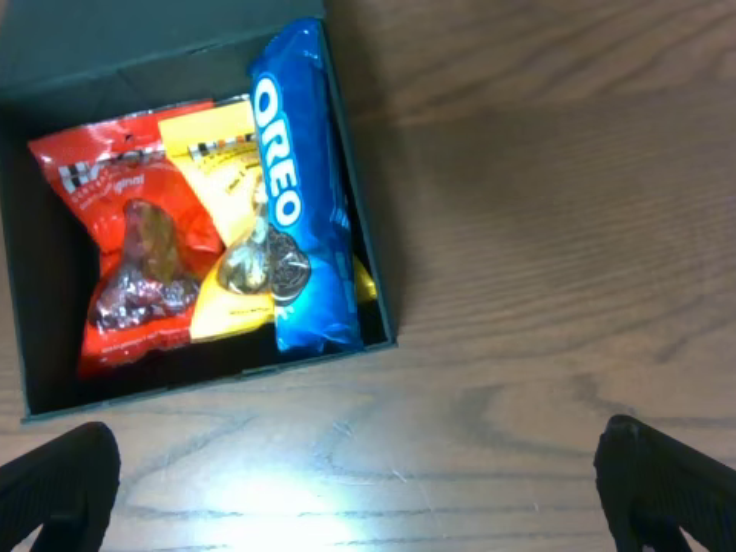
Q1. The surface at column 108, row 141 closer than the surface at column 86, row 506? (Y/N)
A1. N

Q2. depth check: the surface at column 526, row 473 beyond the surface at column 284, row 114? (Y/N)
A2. Y

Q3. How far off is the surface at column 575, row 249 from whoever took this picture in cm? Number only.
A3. 32.4

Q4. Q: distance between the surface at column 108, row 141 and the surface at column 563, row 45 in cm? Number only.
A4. 30.6

